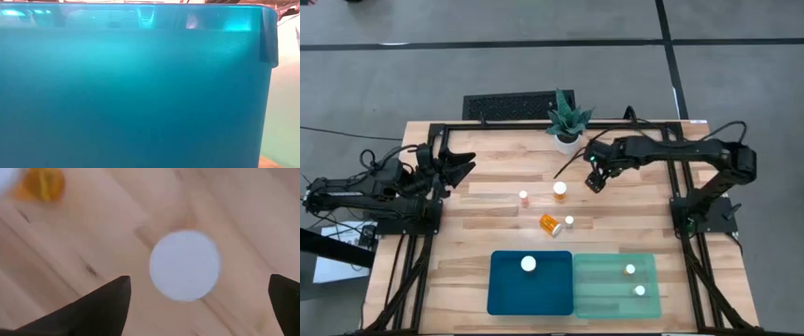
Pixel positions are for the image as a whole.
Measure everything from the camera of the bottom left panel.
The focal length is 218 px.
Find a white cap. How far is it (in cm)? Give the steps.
Position in the image: (185, 264)
Endpoints: (149, 265), (221, 265)
Size in pixels = 221 − 149 = 72 px
Real size ≈ 4.5 cm
Distance from the camera = focal length × real size / size in pixels = 218 × 4.5 / 72 = 13.6 cm
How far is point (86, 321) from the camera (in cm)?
6.7
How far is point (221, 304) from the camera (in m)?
0.203
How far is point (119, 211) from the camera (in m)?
0.195
